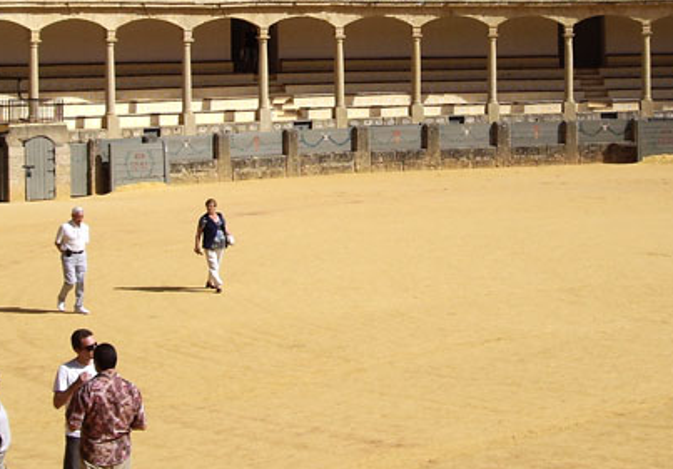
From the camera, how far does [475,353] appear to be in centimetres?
1552

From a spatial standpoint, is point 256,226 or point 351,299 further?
point 256,226

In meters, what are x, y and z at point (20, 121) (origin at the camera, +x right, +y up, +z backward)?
(-8.44, 3.06, -37.24)

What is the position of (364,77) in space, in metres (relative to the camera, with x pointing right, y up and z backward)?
(0.94, 5.22, -45.35)

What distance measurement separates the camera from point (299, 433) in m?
12.5

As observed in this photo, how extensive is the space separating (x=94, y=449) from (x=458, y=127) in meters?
31.5

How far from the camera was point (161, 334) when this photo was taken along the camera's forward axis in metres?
16.9

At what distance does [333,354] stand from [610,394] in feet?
11.4

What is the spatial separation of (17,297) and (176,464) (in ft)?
28.6

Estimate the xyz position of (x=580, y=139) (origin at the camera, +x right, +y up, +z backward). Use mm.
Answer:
(7388, 2876, -40979)

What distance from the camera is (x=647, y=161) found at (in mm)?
40288

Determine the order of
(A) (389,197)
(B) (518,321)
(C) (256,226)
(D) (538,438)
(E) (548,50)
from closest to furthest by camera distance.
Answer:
(D) (538,438)
(B) (518,321)
(C) (256,226)
(A) (389,197)
(E) (548,50)

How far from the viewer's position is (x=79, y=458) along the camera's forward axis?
32.1ft

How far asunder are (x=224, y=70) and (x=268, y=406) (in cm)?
3146

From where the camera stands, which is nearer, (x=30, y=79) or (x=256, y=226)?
(x=256, y=226)

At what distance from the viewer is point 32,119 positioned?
37405 millimetres

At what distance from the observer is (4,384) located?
14.6 meters

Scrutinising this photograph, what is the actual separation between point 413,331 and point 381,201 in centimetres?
1498

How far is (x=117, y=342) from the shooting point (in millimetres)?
16563

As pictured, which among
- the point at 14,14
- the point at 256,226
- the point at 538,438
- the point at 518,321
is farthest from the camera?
the point at 14,14

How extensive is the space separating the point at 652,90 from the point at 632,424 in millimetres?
34345

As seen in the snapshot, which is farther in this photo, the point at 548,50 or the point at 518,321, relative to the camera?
the point at 548,50

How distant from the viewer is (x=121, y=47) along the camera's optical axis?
4307cm
